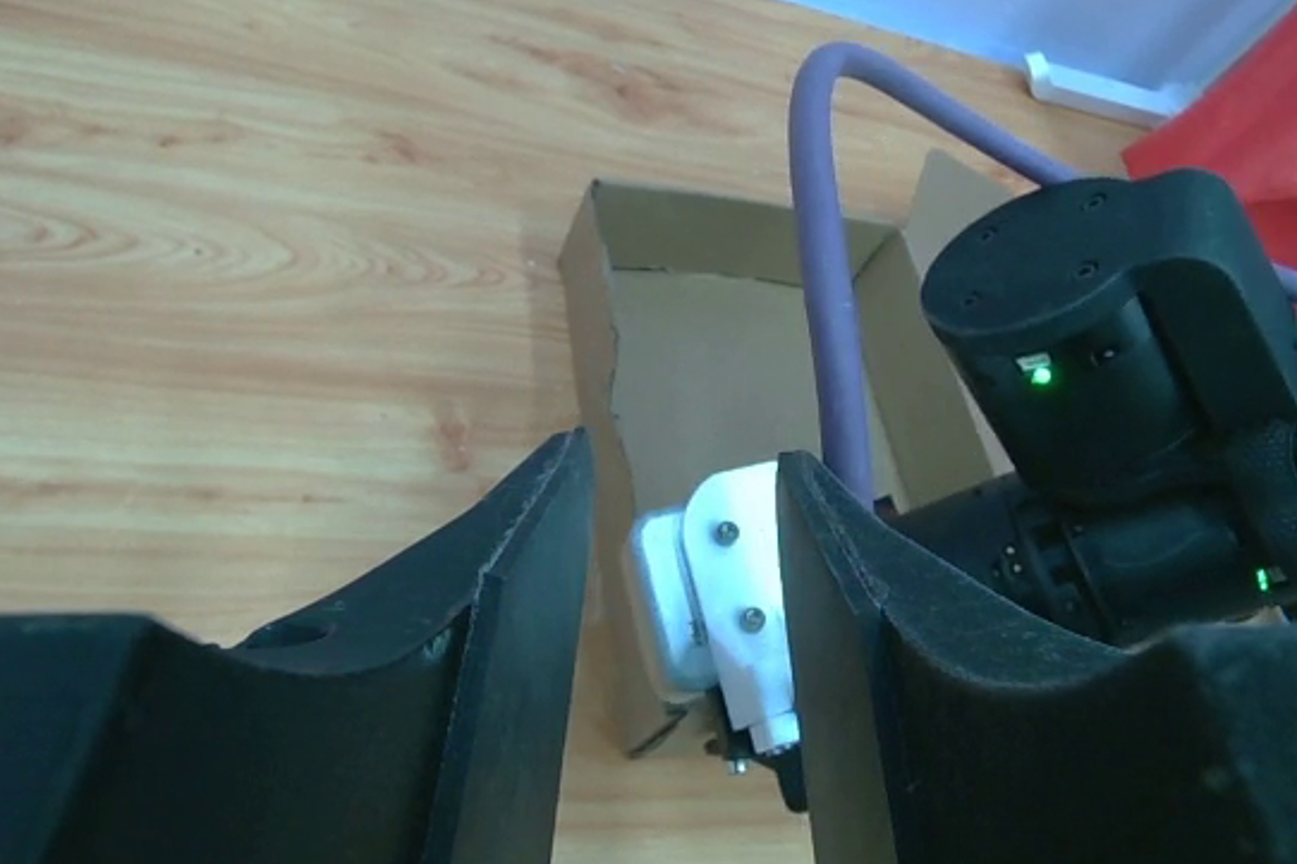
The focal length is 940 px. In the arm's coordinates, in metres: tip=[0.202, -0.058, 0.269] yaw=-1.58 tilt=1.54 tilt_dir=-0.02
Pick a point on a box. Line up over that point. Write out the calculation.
Box: pixel (687, 331)
Going straight down, the gripper lands at: (422, 797)
Offset right in the image ≈ 0.097 m
Offset up in the image ≈ 0.247 m
Image right, in the arm's axes = (cos(yaw), sin(yaw)) = (cos(-1.58), sin(-1.58)) = (-0.009, -1.000)
Image up, in the arm's axes = (-sin(yaw), cos(yaw)) = (1.000, -0.009)
Move = offset right × image right + offset up × image up = 0.097 × (-0.009, -1.000) + 0.247 × (1.000, -0.009) = (0.246, -0.099) m
Goal = tip + move = (0.202, -0.058) + (0.246, -0.099) = (0.448, -0.157) m
Distance to move = √(0.246² + (-0.099)²) = 0.265 m
Lined up before moving (within 0.02 m)? 0.265 ≥ 0.02, so no
